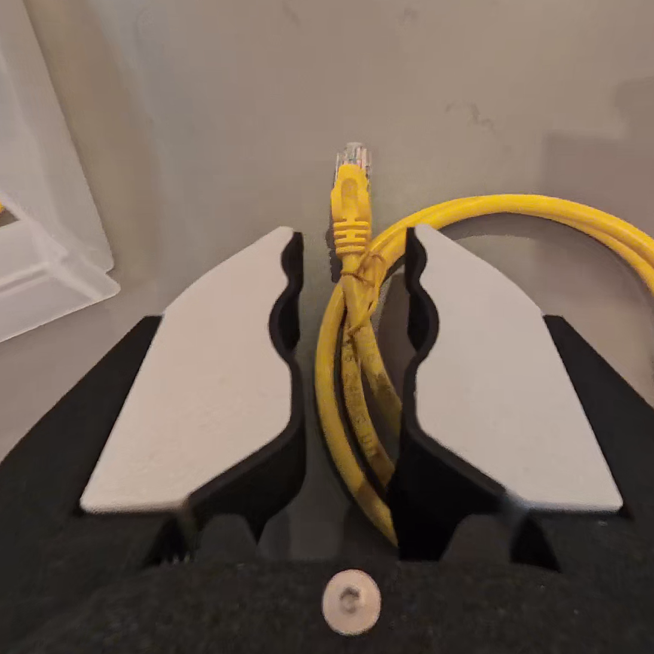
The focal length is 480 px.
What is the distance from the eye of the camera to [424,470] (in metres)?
0.074

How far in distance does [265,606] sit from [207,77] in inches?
6.77

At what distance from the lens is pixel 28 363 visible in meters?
0.154

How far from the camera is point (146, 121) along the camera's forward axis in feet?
0.550

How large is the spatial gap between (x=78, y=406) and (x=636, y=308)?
159mm

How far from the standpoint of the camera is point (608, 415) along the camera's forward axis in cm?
7.3

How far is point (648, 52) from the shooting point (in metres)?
0.168

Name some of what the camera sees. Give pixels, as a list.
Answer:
- coiled yellow cord (593, 228)

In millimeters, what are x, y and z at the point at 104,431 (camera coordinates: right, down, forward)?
(-32, 15, 76)

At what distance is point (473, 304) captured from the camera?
9.4cm

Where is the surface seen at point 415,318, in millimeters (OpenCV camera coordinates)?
(20, -3, 104)

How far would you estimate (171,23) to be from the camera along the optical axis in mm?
175

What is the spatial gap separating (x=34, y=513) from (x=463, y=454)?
56 mm

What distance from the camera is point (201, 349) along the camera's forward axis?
8.8 cm
